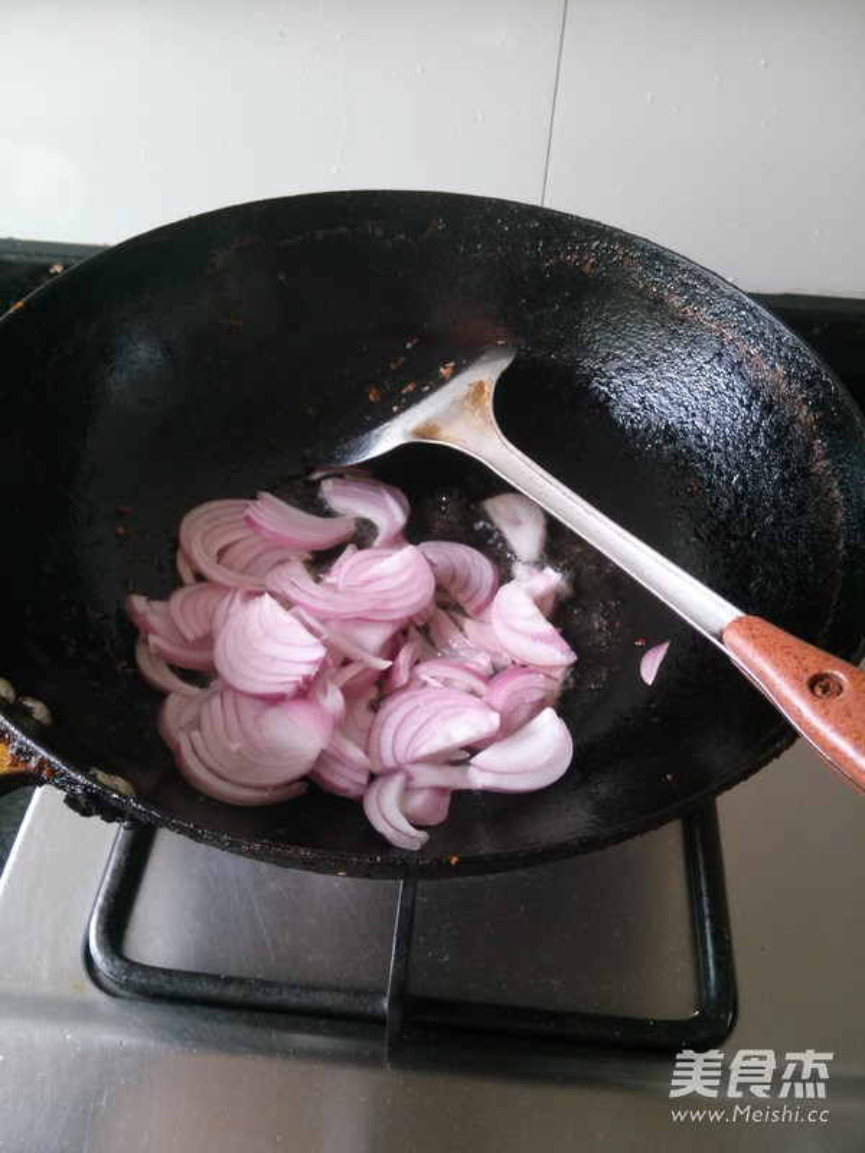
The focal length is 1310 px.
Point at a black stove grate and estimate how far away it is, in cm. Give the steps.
Location: (433, 1011)
Endpoints: (87, 953), (733, 976)
Apparent size = √((733 − 87)² + (976 − 953)²) = 646 px
True size ≈ 23.0 cm
Depth = focal length × true size ÷ apparent size = 1310 × 23.0 ÷ 646 = 46.6 cm
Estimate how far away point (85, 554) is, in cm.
51.6
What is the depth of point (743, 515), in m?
0.527
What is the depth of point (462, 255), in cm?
57.3
